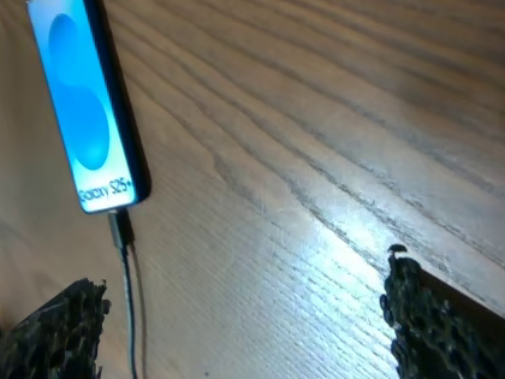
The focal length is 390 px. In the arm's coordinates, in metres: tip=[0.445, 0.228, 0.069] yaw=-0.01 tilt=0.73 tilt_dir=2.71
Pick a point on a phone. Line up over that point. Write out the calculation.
Phone: at (94, 114)
Spot straight below the gripper: (352, 227)
Gap right in the image ≈ -0.161 m
Gap up in the image ≈ 0.040 m
Image right, in the arm's axes = (cos(yaw), sin(yaw)) = (cos(-0.01), sin(-0.01)) = (1.000, -0.010)
Image up, in the arm's axes = (-sin(yaw), cos(yaw)) = (0.010, 1.000)
Move = gap right · image right + gap up · image up = -0.161 · (1.000, -0.010) + 0.040 · (0.010, 1.000) = (-0.161, 0.042) m
Goal = tip + move = (0.445, 0.228) + (-0.161, 0.042) = (0.284, 0.270) m
Distance to move = √((-0.161)² + 0.042²) = 0.166 m
Lined up before moving (within 0.02 m)? 0.166 ≥ 0.02, so no
